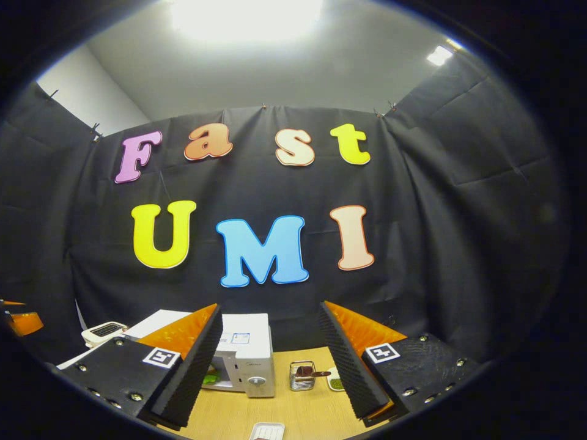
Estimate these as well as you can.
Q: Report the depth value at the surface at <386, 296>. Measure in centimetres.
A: ~74.3 centimetres
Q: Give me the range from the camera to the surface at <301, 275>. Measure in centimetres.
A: ~72.1 centimetres
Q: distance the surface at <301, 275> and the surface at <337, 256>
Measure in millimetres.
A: ~172 millimetres
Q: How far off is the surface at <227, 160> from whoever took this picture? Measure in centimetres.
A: ~77.1 centimetres
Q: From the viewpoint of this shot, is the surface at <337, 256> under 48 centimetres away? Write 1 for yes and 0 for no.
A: 0
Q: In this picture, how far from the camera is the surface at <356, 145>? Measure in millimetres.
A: ~911 millimetres
